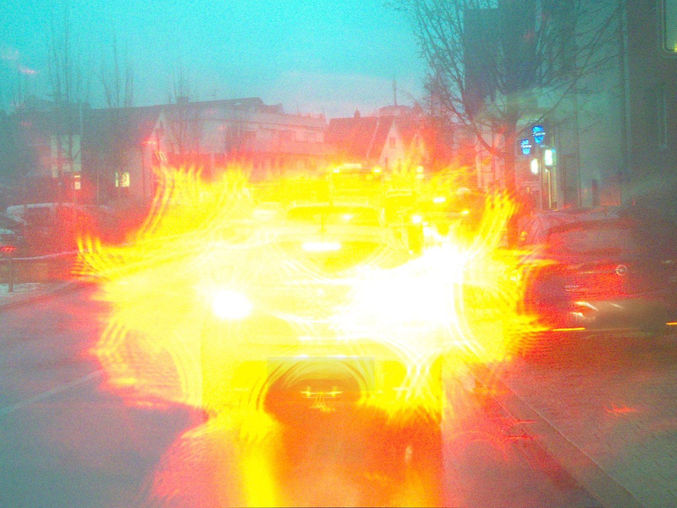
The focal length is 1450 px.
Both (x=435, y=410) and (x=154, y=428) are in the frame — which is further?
(x=154, y=428)

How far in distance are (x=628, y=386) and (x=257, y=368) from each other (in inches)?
156

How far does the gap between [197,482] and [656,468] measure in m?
2.81

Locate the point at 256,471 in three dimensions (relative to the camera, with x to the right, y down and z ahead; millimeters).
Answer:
(-535, 1410, 9469)

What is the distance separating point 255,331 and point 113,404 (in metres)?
2.47

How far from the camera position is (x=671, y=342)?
12997mm

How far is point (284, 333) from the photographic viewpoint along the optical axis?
31.7ft

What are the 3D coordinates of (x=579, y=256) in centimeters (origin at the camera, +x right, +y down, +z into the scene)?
(220, 3, 1324)

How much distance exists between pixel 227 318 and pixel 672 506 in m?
3.56

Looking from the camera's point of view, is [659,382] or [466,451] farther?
[659,382]

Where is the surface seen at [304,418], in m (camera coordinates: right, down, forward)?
(-0.23, 1.08, 9.56)

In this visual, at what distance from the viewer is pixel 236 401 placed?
9617mm

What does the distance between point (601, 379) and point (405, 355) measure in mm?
3415

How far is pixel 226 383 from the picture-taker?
967 cm

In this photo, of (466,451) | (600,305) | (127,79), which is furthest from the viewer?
(127,79)

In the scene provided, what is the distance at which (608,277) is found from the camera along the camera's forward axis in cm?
1328

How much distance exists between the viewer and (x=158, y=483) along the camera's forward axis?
8.49 m

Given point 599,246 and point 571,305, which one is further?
point 571,305

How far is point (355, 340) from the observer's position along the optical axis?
9.64 m

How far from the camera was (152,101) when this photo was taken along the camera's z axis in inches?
1648

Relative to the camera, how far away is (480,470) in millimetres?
8771

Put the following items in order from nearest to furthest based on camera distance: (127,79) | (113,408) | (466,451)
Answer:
(466,451) → (113,408) → (127,79)

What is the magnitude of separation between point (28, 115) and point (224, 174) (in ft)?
78.8
